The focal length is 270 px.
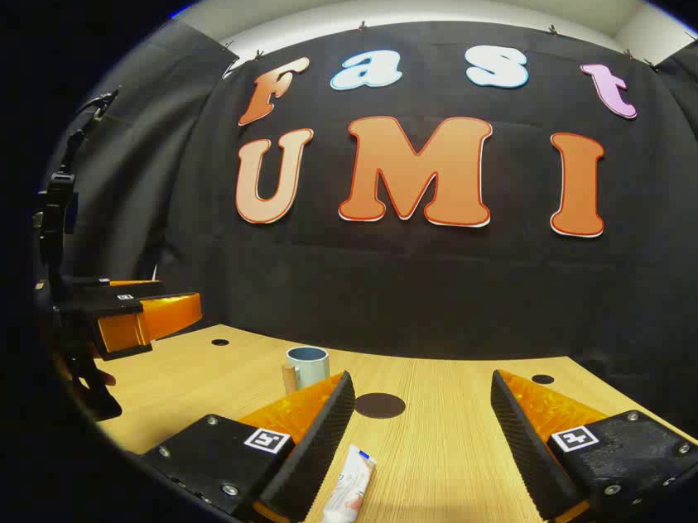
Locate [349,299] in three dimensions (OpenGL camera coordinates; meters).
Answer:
(0.000, -0.113, -0.706)

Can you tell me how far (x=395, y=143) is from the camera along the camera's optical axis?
0.614 meters

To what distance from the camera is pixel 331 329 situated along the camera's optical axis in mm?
738

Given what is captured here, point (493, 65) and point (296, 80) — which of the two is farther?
point (296, 80)

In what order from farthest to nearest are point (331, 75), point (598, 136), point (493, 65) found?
point (331, 75) > point (493, 65) > point (598, 136)

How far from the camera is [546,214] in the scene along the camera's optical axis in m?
0.493

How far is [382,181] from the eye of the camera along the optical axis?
0.638 m

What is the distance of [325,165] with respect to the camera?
0.696 metres

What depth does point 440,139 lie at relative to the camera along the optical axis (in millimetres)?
570

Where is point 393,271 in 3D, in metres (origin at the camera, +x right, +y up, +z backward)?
(0.110, -0.029, -0.653)

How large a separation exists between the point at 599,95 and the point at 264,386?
1242 millimetres

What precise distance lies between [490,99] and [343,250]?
619 mm

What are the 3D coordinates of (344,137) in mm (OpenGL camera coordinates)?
(-34, 387, -673)

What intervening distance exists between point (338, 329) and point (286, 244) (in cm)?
30.8

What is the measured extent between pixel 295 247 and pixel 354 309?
10.17 inches

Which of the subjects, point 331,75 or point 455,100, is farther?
point 331,75

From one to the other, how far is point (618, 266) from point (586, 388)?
1.233 feet

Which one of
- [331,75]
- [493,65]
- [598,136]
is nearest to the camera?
[598,136]

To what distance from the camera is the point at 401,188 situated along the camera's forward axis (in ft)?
2.025

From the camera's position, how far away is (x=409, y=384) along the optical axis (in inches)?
19.94

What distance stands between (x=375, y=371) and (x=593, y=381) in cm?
52.9

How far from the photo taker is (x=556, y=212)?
0.480 m

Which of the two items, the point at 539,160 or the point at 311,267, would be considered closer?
the point at 539,160
